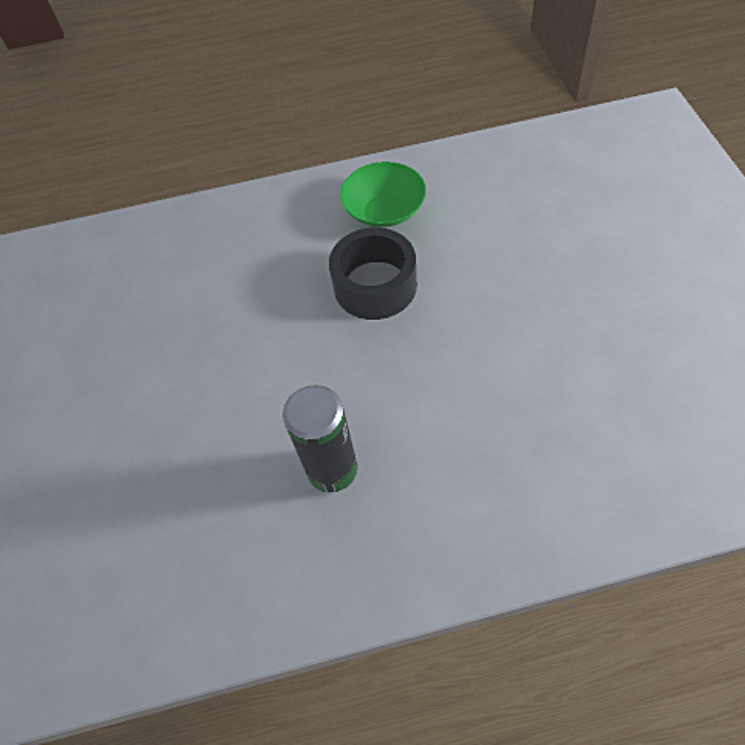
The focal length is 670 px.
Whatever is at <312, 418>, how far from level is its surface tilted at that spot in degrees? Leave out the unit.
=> 0
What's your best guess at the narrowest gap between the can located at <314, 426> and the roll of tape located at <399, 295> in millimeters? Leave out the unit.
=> 167
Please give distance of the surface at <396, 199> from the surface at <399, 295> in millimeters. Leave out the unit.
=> 183
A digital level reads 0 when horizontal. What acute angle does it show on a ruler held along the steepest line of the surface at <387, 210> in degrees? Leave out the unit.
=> 0
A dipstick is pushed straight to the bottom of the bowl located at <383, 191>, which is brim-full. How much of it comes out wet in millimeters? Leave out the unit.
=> 32
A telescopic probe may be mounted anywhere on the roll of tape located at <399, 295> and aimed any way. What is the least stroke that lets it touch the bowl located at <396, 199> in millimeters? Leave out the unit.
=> 18
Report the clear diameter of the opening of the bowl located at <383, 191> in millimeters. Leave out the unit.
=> 106
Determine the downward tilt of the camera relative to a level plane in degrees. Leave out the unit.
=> 58
